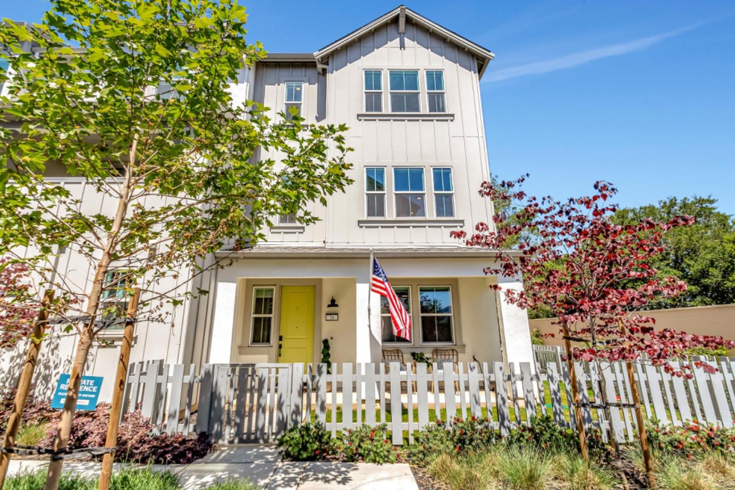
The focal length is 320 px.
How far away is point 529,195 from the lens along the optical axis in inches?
192

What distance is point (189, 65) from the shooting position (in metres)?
2.92

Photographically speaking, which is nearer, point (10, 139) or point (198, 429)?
point (10, 139)

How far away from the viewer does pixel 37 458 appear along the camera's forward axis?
4.82 m

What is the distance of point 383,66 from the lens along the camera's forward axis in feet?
36.5

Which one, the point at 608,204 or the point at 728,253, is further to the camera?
the point at 728,253

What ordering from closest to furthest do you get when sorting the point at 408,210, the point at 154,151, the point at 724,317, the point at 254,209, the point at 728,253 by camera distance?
the point at 154,151 < the point at 254,209 < the point at 408,210 < the point at 724,317 < the point at 728,253

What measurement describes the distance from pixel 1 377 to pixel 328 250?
7.61 meters

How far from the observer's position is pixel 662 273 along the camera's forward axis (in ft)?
71.0

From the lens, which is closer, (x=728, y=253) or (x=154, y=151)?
(x=154, y=151)

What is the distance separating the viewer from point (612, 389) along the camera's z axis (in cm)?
561

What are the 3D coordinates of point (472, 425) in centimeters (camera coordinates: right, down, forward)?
(173, 297, 526)

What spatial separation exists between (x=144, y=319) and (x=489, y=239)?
485 cm

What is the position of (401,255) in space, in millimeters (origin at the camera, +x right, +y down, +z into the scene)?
(924, 299, 8711)

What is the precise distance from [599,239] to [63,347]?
1062cm

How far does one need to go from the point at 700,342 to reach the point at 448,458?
3318 millimetres

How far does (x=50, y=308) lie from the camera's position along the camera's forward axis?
2805 mm

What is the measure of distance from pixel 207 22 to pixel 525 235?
94.9ft

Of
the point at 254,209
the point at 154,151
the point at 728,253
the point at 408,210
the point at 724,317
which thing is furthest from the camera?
the point at 728,253

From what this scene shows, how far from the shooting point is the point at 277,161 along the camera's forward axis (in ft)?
34.5

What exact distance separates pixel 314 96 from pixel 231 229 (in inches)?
356

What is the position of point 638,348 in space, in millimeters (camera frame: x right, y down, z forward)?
(3200, 1228, 3783)

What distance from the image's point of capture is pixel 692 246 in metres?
23.5
